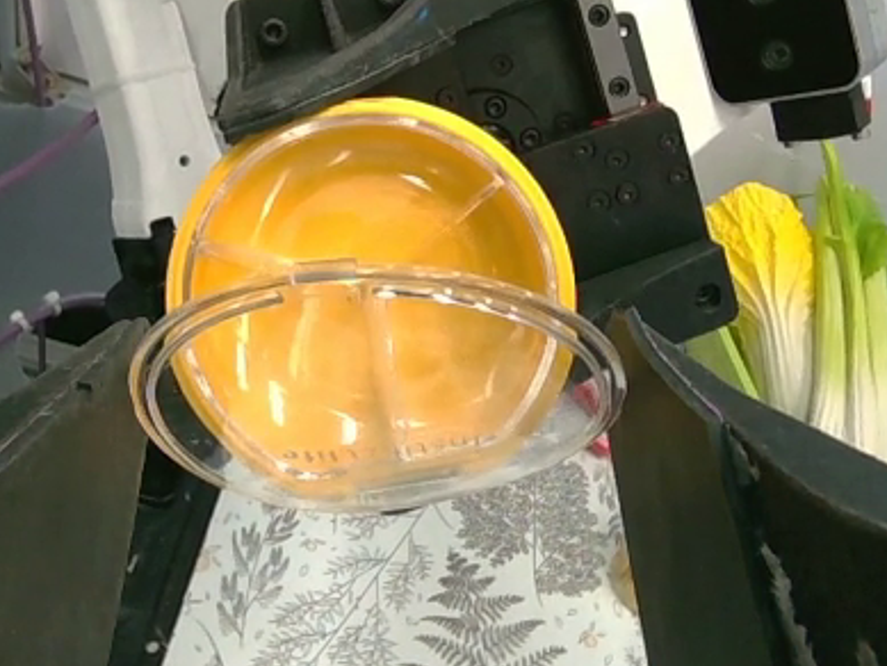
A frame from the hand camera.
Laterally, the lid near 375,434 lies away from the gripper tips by 0.002 m left.
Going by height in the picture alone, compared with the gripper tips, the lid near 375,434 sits lower.
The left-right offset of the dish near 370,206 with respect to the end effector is 0.003 m left.
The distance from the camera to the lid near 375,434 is 0.169 m.
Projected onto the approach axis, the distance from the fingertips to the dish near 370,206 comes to 0.030 m.
